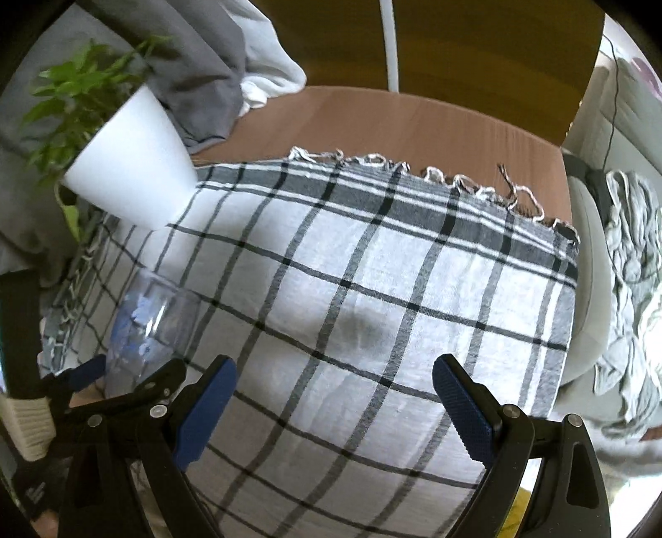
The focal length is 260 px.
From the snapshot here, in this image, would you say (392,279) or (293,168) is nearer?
(392,279)

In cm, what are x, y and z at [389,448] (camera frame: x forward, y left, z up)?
(14.3, -4.0, -12.3)

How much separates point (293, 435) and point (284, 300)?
0.105m

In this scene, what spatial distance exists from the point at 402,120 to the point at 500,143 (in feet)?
0.410

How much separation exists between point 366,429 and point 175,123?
463 mm

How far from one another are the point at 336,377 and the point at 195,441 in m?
0.120

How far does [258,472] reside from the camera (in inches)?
5.86

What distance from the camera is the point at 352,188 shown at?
0.753ft

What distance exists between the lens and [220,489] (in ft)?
0.475

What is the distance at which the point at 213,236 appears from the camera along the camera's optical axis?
0.798ft

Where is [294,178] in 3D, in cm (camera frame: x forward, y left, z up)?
(24.8, 3.7, 9.2)

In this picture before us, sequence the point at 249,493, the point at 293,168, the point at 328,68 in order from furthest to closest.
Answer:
the point at 328,68, the point at 293,168, the point at 249,493

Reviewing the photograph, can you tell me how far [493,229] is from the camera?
188mm

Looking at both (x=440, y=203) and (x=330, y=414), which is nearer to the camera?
(x=330, y=414)

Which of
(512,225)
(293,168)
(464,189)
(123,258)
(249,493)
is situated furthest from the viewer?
(123,258)

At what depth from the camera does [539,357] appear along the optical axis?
14.1cm

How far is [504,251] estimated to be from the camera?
0.180 m

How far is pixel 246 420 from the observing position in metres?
0.168

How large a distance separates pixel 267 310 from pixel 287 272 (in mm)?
35

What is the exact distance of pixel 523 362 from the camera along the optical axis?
0.470ft

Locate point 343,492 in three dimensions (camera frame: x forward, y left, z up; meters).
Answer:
(0.134, -0.009, -0.160)

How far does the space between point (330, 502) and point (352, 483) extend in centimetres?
2.5

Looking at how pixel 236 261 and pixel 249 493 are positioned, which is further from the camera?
pixel 236 261
